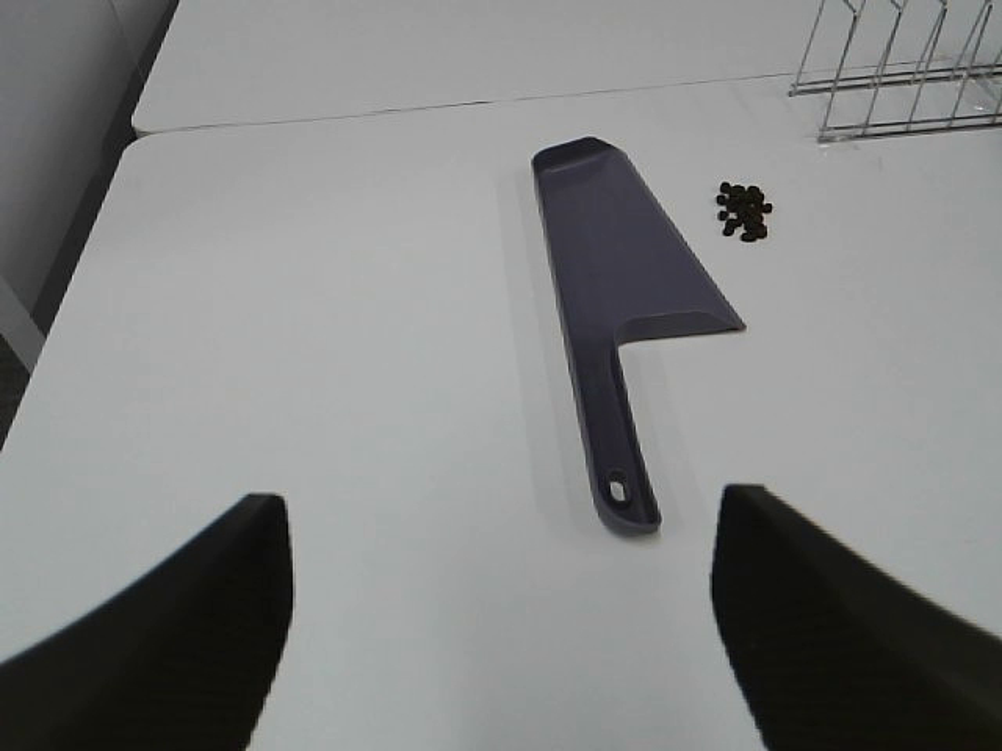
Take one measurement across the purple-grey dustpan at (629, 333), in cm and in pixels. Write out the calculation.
Actual size ≈ 11.1 cm
Endpoints: (565, 345), (736, 314)
Size in the image = √((736 − 565)² + (345 − 314)²) = 174 px
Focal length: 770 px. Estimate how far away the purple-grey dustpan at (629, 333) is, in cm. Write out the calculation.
Distance from the camera = focal length × actual size / size in the image = 770 × 11.1 / 174 = 49.1 cm
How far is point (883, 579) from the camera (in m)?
0.090
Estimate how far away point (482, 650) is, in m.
0.356
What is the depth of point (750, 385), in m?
0.451
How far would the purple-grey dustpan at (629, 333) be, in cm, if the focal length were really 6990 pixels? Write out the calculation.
Distance from the camera = focal length × actual size / size in the image = 6990 × 11.1 / 174 = 445.9 cm
